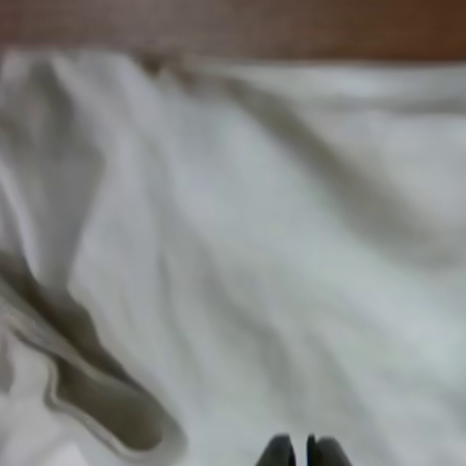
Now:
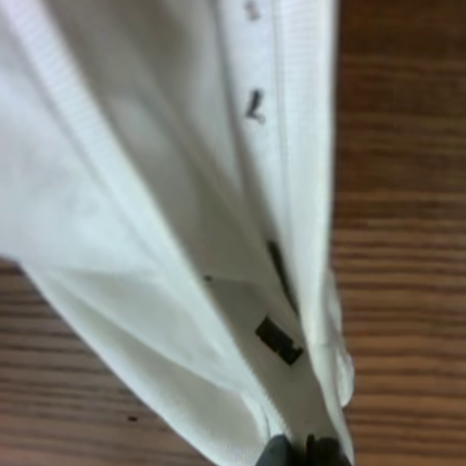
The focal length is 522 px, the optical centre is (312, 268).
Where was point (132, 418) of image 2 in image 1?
out of view
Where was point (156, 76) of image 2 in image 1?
out of view
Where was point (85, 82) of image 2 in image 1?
out of view
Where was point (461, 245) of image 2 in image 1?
out of view
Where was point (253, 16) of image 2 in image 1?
out of view
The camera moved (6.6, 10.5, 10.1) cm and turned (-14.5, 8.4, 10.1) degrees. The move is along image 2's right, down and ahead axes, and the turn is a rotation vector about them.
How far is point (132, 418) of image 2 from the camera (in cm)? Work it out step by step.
Same point in image 1: out of view, so can't triangulate
Depth ≈ 19.9 cm
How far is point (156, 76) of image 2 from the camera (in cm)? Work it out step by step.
Same point in image 1: out of view, so can't triangulate
Depth ≈ 11.3 cm
